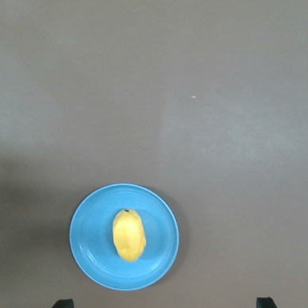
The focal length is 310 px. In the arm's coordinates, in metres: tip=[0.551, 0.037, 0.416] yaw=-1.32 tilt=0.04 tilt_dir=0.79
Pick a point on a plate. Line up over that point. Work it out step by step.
Plate: pixel (159, 251)
Where the gripper would land: (182, 205)
Error right in the image: about -0.042 m
Error up in the image: about -0.084 m
Image right, in the arm's axes = (cos(yaw), sin(yaw)) = (cos(-1.32), sin(-1.32)) = (0.248, -0.969)
Image up, in the arm's axes = (-sin(yaw), cos(yaw)) = (0.969, 0.248)
Move = error right * image right + error up * image up = -0.042 * (0.248, -0.969) + (-0.084) * (0.969, 0.248) = (-0.092, 0.020) m
New position = tip + move = (0.551, 0.037) + (-0.092, 0.020) = (0.459, 0.057) m
Length of the move = sqrt((-0.092)^2 + 0.020^2) = 0.094 m
Lined up before moving (within 0.02 m)? 0.094 >= 0.02, so no
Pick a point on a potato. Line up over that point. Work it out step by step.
Potato: pixel (128, 234)
Where the gripper would land: (182, 205)
Error right in the image: about -0.090 m
Error up in the image: about -0.040 m
Image right, in the arm's axes = (cos(yaw), sin(yaw)) = (cos(-1.32), sin(-1.32)) = (0.248, -0.969)
Image up, in the arm's axes = (-sin(yaw), cos(yaw)) = (0.969, 0.248)
Move = error right * image right + error up * image up = -0.090 * (0.248, -0.969) + (-0.040) * (0.969, 0.248) = (-0.061, 0.077) m
New position = tip + move = (0.551, 0.037) + (-0.061, 0.077) = (0.490, 0.114) m
Length of the move = sqrt((-0.061)^2 + 0.077^2) = 0.098 m
Lined up before moving (within 0.02 m)? 0.098 >= 0.02, so no
